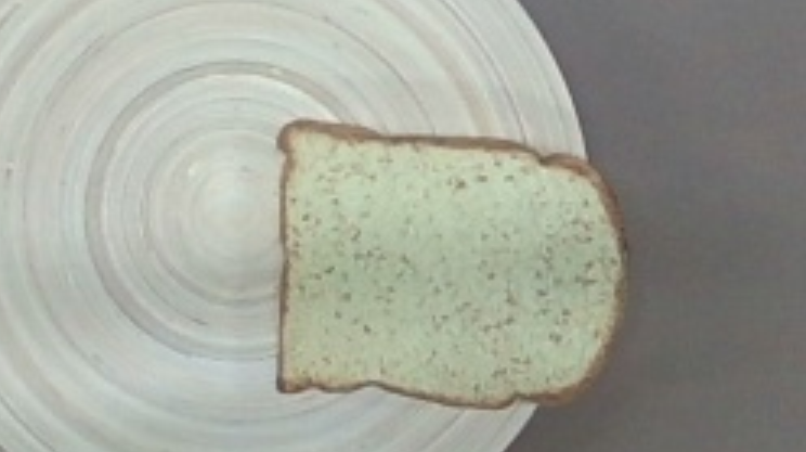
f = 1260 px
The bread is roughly 14.1 centimeters across.
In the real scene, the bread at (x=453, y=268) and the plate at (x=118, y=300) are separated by 14.9 centimeters, point to point.
